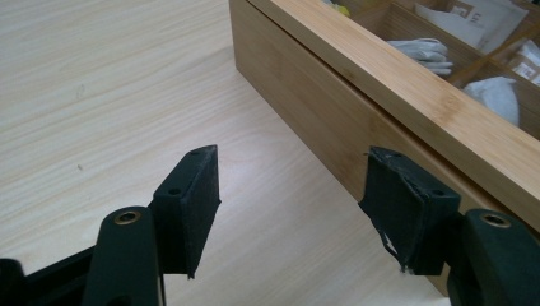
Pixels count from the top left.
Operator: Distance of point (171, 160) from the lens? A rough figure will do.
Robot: 202 mm
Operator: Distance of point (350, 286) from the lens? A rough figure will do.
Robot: 158 mm
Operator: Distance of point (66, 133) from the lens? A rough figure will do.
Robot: 215 mm
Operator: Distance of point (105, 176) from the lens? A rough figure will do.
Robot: 195 mm
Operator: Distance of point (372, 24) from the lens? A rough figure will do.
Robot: 184 mm
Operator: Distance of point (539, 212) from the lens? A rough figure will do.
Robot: 93 mm
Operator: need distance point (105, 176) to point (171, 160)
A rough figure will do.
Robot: 47 mm
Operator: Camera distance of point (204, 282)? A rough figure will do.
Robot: 159 mm
